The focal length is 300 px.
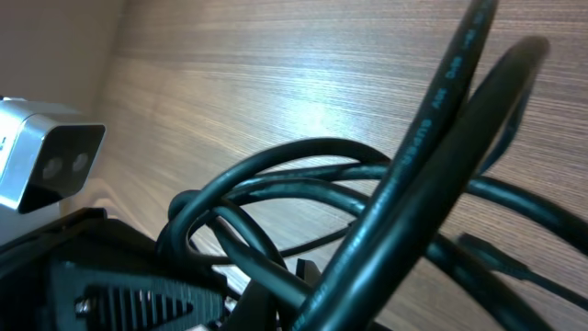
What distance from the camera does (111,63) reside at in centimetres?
70.0

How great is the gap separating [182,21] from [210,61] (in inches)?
5.31

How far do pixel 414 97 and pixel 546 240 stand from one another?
0.548 ft

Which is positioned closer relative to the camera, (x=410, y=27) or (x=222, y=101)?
(x=410, y=27)

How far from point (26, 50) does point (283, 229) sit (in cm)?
65.2

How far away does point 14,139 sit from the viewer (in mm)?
117

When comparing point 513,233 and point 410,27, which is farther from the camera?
point 410,27

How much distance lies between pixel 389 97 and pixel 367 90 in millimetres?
27

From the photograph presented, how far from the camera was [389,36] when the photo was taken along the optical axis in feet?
1.083

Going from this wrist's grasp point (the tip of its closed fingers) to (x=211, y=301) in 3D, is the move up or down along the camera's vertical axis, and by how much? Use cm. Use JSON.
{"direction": "down", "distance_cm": 3.3}

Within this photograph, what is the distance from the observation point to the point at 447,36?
0.296 meters

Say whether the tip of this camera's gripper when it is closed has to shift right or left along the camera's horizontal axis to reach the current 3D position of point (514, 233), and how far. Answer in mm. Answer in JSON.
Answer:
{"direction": "right", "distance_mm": 188}

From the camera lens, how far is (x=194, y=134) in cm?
49.6

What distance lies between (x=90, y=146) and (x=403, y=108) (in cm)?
27.7

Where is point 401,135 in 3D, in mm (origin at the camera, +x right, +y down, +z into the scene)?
(115, -30, 310)

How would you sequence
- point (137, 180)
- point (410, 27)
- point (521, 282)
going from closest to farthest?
point (521, 282), point (410, 27), point (137, 180)

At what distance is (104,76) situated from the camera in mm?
713

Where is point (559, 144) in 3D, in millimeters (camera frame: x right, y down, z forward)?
(218, -16, 239)

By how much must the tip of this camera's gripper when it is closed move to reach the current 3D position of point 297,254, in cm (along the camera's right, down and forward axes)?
(0.8, 7.3, 26.4)

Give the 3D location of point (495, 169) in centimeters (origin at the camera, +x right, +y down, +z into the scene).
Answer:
(18.0, 0.4, 26.1)

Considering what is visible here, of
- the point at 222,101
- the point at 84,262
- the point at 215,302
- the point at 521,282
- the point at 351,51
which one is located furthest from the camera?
the point at 222,101

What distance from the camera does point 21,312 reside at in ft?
0.390

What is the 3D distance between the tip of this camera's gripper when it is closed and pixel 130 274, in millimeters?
83

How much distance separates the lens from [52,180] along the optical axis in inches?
5.16

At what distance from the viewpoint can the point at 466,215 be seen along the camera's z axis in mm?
269

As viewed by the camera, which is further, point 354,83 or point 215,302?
point 354,83

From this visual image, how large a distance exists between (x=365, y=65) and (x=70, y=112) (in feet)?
0.952
